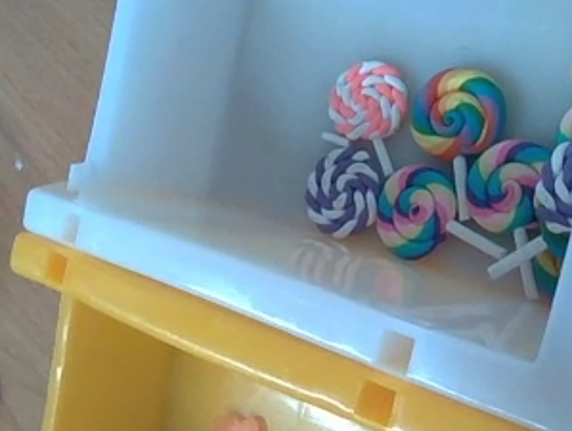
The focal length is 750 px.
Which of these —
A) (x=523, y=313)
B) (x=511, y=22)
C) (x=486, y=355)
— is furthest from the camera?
(x=511, y=22)

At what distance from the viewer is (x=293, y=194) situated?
24.0cm

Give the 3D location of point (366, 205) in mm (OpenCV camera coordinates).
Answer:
(24, -3, 218)

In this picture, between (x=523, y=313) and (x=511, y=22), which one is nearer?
(x=523, y=313)

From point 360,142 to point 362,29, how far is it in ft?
0.113

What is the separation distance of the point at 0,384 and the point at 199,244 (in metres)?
0.204

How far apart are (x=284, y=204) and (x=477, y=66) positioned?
7.5cm

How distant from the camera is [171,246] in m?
0.163

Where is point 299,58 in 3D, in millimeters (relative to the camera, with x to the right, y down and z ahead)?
(5, -49, 242)

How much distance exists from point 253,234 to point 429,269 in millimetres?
49

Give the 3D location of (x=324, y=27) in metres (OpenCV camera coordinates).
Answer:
(0.012, -0.057, 0.238)

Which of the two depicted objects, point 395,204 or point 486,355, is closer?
point 486,355

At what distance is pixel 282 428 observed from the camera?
23.6 cm

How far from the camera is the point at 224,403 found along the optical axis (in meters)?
0.251

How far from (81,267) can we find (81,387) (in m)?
0.076

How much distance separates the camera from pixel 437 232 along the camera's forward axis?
20.3 cm

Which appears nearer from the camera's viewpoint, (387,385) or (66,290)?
(387,385)

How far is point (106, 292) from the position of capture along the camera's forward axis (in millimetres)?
172

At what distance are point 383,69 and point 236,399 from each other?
115 mm

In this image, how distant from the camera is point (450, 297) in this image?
16.9cm

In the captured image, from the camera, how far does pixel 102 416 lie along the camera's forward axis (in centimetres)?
24.8

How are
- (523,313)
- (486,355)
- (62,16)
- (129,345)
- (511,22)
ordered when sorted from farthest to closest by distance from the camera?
(62,16)
(129,345)
(511,22)
(523,313)
(486,355)

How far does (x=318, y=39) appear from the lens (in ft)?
0.783
